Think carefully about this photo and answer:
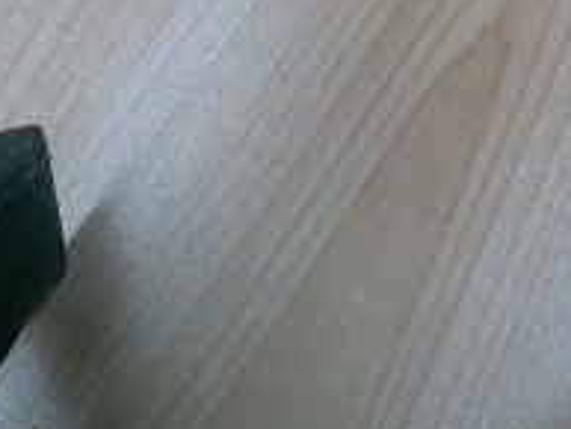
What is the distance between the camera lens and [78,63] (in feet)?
0.358

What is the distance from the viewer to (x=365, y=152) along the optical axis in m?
0.101

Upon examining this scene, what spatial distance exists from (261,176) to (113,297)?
0.028 meters

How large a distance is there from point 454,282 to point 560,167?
26 millimetres

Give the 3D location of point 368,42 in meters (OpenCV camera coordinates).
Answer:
(0.014, -0.029, 0.107)

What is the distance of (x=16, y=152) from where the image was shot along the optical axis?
0.077m

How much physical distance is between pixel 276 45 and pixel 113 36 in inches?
1.10

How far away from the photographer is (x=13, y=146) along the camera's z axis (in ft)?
0.254

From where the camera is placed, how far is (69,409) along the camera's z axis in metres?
0.092

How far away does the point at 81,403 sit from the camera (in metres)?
0.092

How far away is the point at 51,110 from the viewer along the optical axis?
10.6 cm

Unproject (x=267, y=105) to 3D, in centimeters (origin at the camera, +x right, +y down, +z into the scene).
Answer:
(-0.3, -1.8, 10.5)

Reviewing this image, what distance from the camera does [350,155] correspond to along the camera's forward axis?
10.1cm

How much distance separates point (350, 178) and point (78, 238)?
4.2 centimetres

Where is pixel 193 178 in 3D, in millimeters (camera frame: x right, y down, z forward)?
(-14, -6, 101)

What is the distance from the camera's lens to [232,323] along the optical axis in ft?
0.309
